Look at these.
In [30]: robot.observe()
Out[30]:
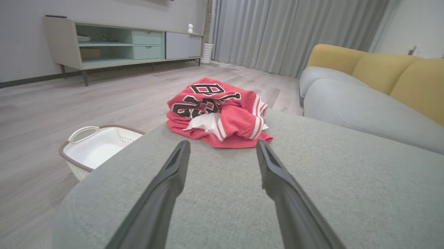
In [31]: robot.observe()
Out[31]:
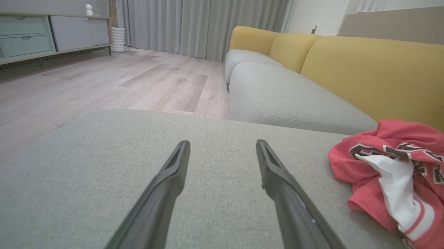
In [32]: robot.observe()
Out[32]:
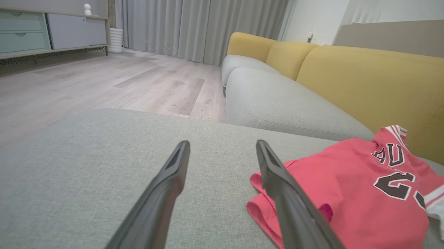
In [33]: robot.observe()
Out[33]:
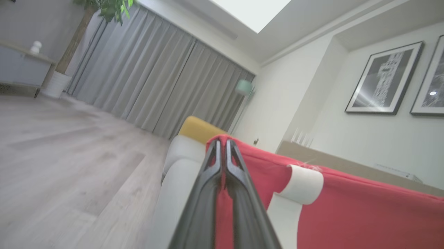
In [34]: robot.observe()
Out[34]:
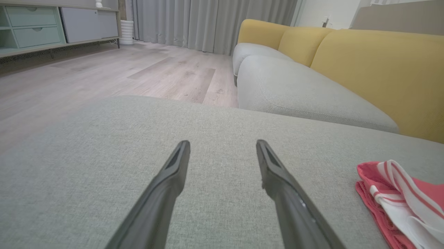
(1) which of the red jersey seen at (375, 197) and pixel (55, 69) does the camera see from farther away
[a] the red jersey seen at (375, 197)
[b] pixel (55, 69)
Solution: [b] pixel (55, 69)
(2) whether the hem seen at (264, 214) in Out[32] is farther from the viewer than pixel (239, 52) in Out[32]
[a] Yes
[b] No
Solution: [b] No
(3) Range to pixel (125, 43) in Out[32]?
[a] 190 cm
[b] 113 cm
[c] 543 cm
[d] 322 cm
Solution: [d] 322 cm
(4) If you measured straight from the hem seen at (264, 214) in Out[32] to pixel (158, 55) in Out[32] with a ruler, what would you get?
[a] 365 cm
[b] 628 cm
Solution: [a] 365 cm
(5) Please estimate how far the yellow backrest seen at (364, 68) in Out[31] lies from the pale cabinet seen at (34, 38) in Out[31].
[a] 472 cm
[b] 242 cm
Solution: [b] 242 cm
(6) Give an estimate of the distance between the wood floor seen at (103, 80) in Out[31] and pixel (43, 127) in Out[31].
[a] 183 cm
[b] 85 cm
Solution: [b] 85 cm
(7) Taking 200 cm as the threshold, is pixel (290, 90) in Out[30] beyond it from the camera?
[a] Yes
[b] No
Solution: [a] Yes
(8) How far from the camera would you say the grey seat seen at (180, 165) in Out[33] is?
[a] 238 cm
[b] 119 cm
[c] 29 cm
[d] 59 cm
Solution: [b] 119 cm
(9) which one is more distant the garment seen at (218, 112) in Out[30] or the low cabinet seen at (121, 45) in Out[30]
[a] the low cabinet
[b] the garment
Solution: [a] the low cabinet
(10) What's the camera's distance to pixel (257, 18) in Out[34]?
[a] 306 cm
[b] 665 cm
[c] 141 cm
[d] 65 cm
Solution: [a] 306 cm
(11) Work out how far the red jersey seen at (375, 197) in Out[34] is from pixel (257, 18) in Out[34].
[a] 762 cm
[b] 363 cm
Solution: [b] 363 cm
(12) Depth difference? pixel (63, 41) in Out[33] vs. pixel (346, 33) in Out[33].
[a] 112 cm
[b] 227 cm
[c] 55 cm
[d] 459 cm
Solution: [c] 55 cm
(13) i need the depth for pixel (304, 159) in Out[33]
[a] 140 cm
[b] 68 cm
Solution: [a] 140 cm
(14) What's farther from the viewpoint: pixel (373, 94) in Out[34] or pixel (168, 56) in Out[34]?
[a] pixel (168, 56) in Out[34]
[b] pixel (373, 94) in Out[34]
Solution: [a] pixel (168, 56) in Out[34]
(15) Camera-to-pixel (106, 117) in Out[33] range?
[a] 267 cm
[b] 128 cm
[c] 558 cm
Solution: [a] 267 cm
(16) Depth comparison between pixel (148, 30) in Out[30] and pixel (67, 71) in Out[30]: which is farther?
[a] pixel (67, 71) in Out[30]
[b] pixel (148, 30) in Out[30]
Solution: [b] pixel (148, 30) in Out[30]
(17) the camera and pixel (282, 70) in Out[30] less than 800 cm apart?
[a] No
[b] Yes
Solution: [b] Yes
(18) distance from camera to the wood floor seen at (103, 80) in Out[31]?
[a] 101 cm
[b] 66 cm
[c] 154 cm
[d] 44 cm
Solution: [c] 154 cm
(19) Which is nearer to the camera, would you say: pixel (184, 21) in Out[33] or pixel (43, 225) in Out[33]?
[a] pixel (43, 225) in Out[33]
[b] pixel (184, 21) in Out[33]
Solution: [a] pixel (43, 225) in Out[33]
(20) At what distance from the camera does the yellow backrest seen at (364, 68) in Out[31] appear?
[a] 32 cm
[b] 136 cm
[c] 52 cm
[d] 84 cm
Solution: [d] 84 cm
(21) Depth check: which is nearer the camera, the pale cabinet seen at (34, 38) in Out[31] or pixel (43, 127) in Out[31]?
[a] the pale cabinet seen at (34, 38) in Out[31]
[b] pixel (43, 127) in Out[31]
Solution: [b] pixel (43, 127) in Out[31]
